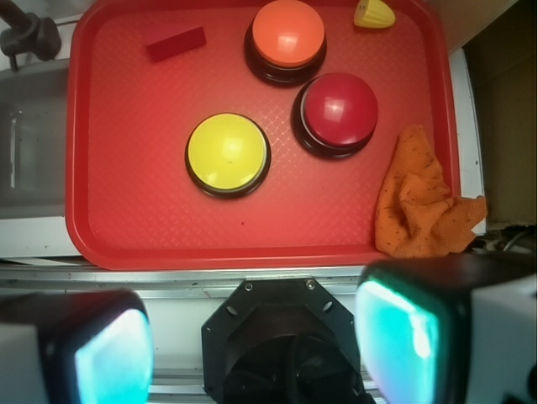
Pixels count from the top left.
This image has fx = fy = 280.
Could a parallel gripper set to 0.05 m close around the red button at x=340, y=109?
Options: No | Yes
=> No
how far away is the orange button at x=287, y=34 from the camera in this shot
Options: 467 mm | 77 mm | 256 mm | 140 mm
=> 256 mm
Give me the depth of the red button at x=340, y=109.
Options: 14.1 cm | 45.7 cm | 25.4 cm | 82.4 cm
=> 25.4 cm
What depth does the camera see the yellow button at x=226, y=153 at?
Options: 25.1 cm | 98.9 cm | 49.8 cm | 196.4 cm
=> 25.1 cm
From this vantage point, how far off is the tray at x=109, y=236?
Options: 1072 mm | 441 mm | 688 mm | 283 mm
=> 283 mm
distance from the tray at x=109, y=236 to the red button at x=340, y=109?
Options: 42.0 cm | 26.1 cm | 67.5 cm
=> 26.1 cm
